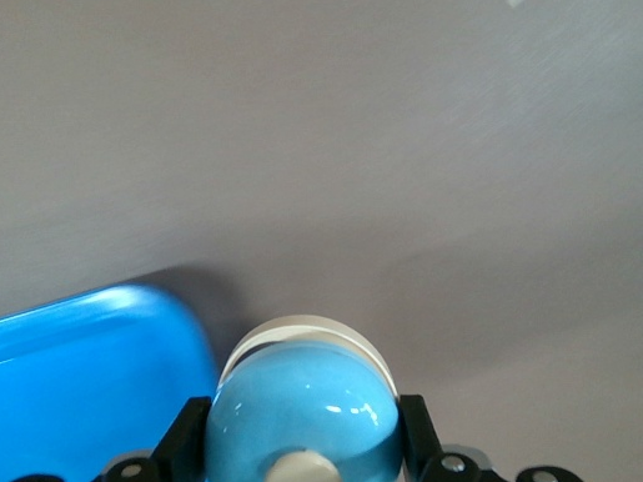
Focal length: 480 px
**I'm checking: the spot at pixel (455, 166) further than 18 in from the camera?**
no

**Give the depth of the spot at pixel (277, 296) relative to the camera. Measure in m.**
0.247 m

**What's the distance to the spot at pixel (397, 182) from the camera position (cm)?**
23.4 cm

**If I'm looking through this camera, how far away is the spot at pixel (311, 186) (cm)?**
23.9 cm

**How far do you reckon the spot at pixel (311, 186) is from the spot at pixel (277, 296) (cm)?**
5.8 cm

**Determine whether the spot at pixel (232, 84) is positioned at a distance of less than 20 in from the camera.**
yes

